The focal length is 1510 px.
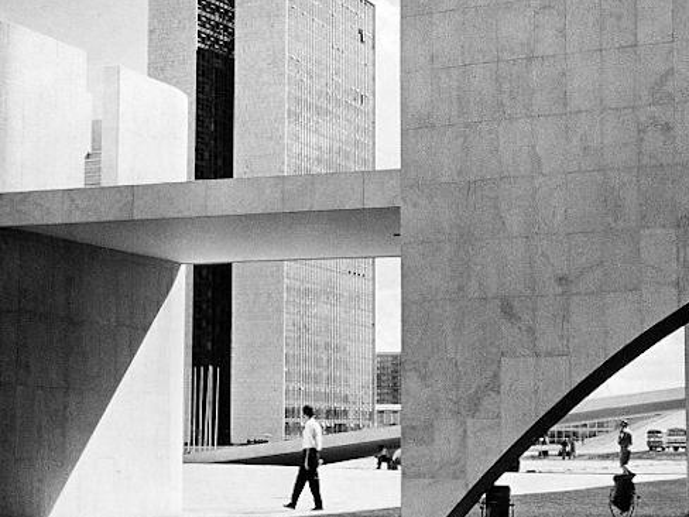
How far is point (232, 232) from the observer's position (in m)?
19.9

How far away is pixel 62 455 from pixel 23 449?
3.15 feet

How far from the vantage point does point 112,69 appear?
2277 centimetres

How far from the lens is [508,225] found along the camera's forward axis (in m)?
14.4

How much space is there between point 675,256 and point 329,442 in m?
58.0

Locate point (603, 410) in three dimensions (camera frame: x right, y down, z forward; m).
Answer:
(13.62, 7.96, 81.54)

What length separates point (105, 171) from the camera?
22206mm

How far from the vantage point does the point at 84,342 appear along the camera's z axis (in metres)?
21.5

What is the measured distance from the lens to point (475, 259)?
1455 cm

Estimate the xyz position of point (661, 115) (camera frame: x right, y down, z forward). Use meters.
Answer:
(2.88, -1.31, 13.91)

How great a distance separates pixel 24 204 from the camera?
1941cm

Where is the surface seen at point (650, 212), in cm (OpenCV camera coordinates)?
(274, -42, 1382)

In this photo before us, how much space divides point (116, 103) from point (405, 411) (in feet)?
31.9

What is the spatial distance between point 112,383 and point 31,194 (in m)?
4.04

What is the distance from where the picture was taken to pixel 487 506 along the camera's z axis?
18182 millimetres

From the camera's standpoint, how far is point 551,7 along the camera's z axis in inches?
570
